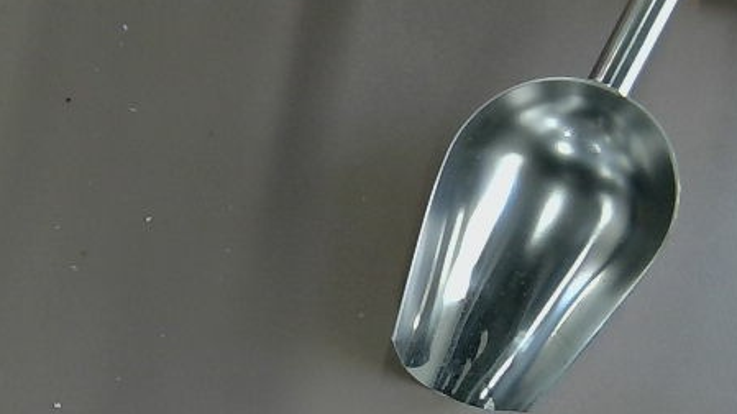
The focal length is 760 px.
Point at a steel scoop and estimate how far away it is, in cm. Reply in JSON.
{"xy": [552, 209], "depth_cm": 32.9}
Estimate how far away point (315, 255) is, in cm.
35.4
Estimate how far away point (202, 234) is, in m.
0.355
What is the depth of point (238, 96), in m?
0.357
